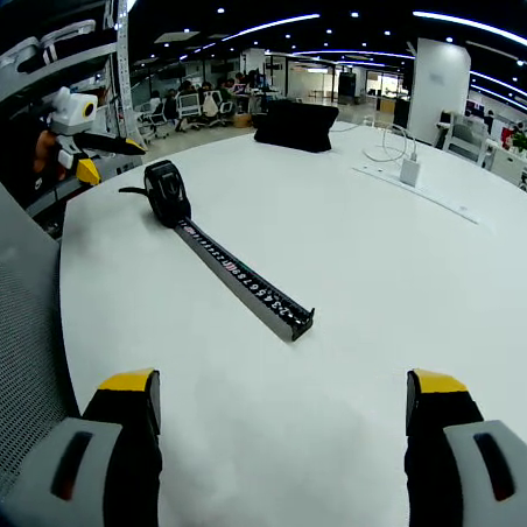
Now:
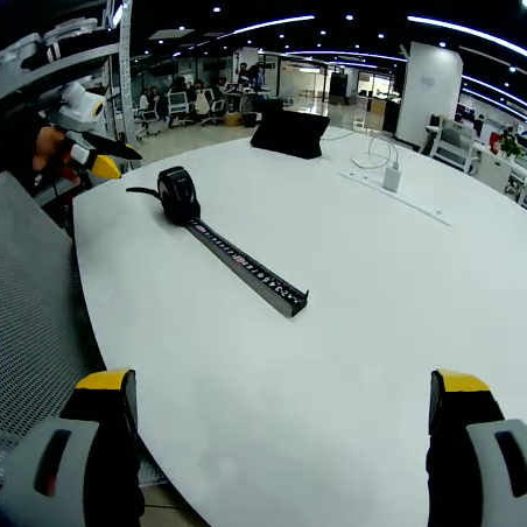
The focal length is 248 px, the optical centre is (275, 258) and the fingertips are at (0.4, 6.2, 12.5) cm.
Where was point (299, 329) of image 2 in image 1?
[300, 355]
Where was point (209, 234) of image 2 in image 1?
[198, 237]
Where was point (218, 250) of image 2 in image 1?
[207, 255]
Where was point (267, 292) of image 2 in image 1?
[262, 309]
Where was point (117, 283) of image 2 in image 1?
[99, 290]
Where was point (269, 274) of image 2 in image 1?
[265, 285]
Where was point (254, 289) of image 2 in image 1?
[247, 305]
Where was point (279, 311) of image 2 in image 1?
[278, 335]
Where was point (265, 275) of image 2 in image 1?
[260, 287]
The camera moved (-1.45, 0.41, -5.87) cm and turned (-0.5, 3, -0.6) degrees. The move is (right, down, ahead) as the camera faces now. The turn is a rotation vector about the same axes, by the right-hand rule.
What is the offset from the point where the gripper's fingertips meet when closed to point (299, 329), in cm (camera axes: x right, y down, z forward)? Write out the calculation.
In image 1: (300, 355)
Lens distortion: too large to triangulate
Depth ≈ 24.4 cm
Right of the camera = (x − centre x) × depth / focal length = (299 − 275) × 24.4 / 248 = 2.4 cm
Down from the camera = (y − centre y) × depth / focal length = (329 − 258) × 24.4 / 248 = 7.0 cm
Offset = (right, down, depth) − fingertips = (2.4, 7.0, 24.4) − (0.4, 6.2, 12.5) = (2.0, 0.8, 11.9) cm
Is that point where the fingertips would close? no
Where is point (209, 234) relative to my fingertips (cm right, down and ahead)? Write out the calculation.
In image 1: (198, 237)
Lens distortion: small
With the camera's turn undone = (198, 237) rotated by (0.5, -3, 0.6) degrees = (184, 234)
Shift in x = 184 − 209 = -25 px
Pixels from centre = 184 − 275 = -91 px
Depth = (focal length × move right − pixels from centre × move ahead) / shift = (248 × (-1.45) − (-91) × (-5.87)) / (-25) = (-359.6 − 534.17) / (-25) = -893.77 / (-25) = 35.8 cm
Right of the camera ≈ -9.8 cm
Down from the camera ≈ -3.6 cm
Offset = (right, down, depth) − fingertips = (-9.8, -3.6, 35.8) − (0.4, 6.2, 12.5) = (-10.2, -9.8, 23.3) cm
Is that point where the fingertips would close? no
